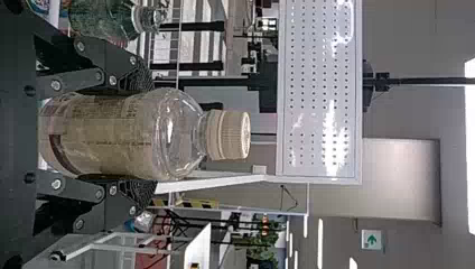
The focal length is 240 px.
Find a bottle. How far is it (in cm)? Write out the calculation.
Location: (114, 20)
Edge pixels: (70, 21), (163, 21)
Size in pixels = 163 − 70 = 93 px
Physical size ≈ 14.0 cm
Depth = focal length × physical size ÷ size in pixels = 240 × 14.0 ÷ 93 = 36.1 cm
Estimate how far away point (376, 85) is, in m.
1.42
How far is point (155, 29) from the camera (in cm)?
39.8
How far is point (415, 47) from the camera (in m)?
2.50
